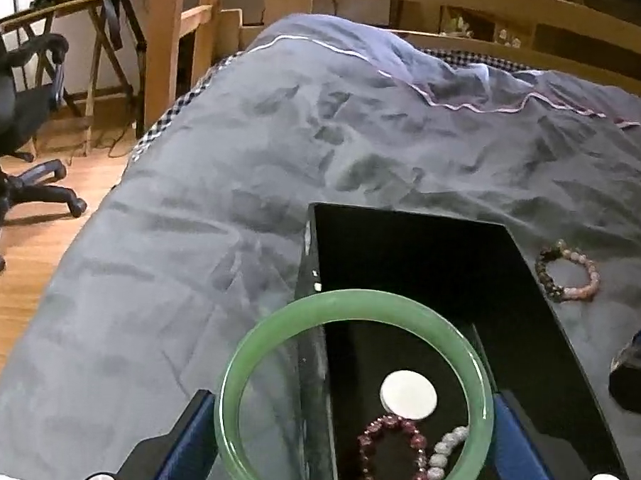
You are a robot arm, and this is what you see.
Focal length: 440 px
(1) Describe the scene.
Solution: A gripper holds a smooth green bangle over an open black box on a bed with a grey cover. Inside the box are a white disc and beaded jewelry, and another beaded bracelet lies on the bed to the right. A black wheeled chair stands on a wooden floor at the left.
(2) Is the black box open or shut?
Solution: Open
(3) Would the white disc at pixel (x=409, y=395) make it through a 2 inches-wide passage? Return a boolean.
Solution: true
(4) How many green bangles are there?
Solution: Just one
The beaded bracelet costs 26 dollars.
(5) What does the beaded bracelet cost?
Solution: 26 dollars
